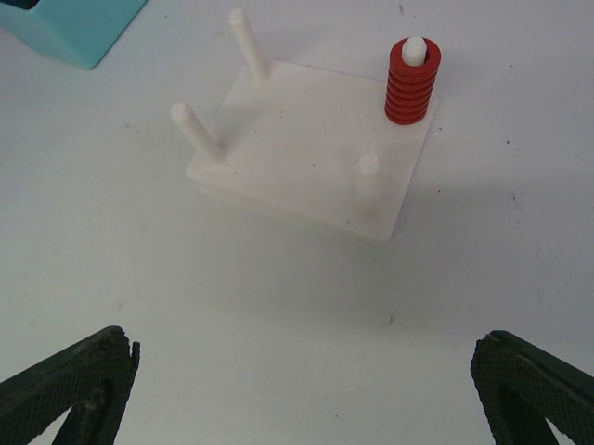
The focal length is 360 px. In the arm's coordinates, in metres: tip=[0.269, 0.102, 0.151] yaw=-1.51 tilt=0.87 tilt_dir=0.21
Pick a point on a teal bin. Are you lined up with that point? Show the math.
Teal bin: pixel (74, 23)
Going straight down, the gripper lands at: (338, 364)
Error right in the picture ≈ -0.223 m
Error up in the picture ≈ 0.289 m
Picture right, in the arm's axes = (cos(yaw), sin(yaw)) = (cos(-1.51), sin(-1.51)) = (0.061, -0.998)
Picture up, in the arm's axes = (-sin(yaw), cos(yaw)) = (0.998, 0.061)
Move = error right × picture right + error up × picture up = -0.223 × (0.061, -0.998) + 0.289 × (0.998, 0.061) = (0.275, 0.240) m
Target = tip + move = (0.269, 0.102) + (0.275, 0.240) = (0.544, 0.342) m
Distance to move = √(0.275² + 0.240²) = 0.365 m
Lined up (within 0.02 m)? 0.365 ≥ 0.02, so no
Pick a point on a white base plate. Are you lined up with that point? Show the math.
White base plate: pixel (306, 147)
Going straight down, the gripper lands at: (338, 364)
Error right in the picture ≈ -0.017 m
Error up in the picture ≈ 0.154 m
Picture right, in the arm's axes = (cos(yaw), sin(yaw)) = (cos(-1.51), sin(-1.51)) = (0.061, -0.998)
Picture up, in the arm's axes = (-sin(yaw), cos(yaw)) = (0.998, 0.061)
Move = error right × picture right + error up × picture up = -0.017 × (0.061, -0.998) + 0.154 × (0.998, 0.061) = (0.153, 0.026) m
Target = tip + move = (0.269, 0.102) + (0.153, 0.026) = (0.422, 0.128) m
Distance to move = √(0.153² + 0.026²) = 0.155 m
Lined up (within 0.02 m)? 0.155 ≥ 0.02, so no
